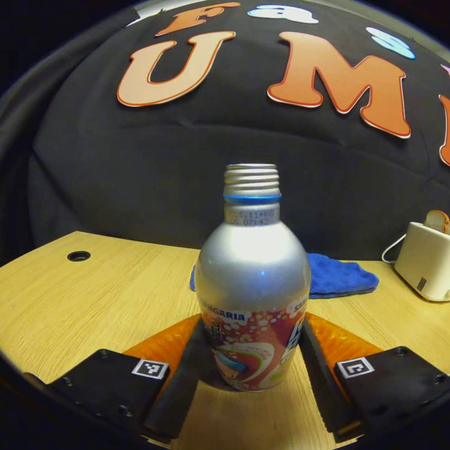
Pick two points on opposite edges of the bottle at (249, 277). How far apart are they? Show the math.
Actual size ≈ 5.9 cm
Edges: (194, 277), (310, 277)
Size in pixels = 310 − 194 = 116 px
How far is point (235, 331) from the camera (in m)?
0.090
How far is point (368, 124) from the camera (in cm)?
37.8
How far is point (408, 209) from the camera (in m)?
0.465
